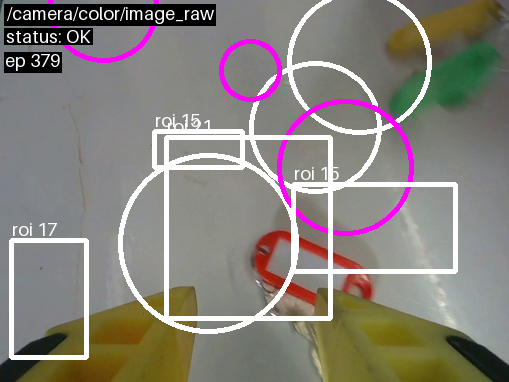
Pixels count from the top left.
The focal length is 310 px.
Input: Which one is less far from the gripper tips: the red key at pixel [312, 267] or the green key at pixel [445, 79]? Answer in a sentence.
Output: Pretty sure it's the red key.
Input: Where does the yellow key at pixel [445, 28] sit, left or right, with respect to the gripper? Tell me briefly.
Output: Going by the photo, right.
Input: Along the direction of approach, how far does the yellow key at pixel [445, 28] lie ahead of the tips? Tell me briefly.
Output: Still 118 millimetres.
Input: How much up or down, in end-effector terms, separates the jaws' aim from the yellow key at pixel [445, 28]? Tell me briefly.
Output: 76 millimetres up in the tool frame.
